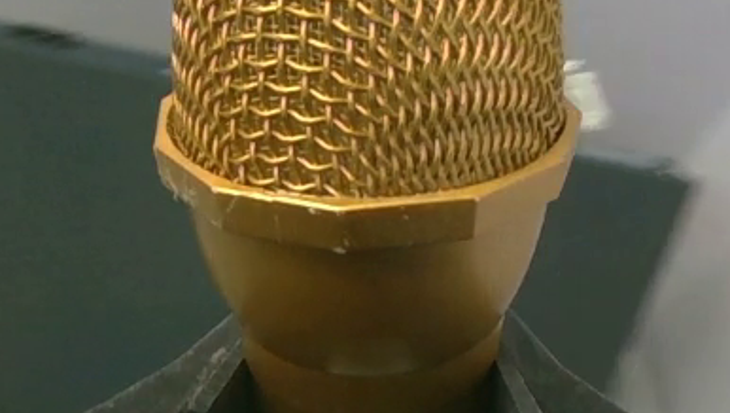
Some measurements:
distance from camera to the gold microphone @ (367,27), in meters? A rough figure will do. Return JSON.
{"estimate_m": 0.08}
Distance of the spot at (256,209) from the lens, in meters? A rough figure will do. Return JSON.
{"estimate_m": 0.09}
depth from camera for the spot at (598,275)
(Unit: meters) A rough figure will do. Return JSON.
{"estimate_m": 0.48}
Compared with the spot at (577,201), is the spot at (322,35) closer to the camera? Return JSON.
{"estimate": true}
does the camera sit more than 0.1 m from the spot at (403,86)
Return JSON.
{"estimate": false}
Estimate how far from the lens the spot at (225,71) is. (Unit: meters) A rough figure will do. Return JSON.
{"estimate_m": 0.09}
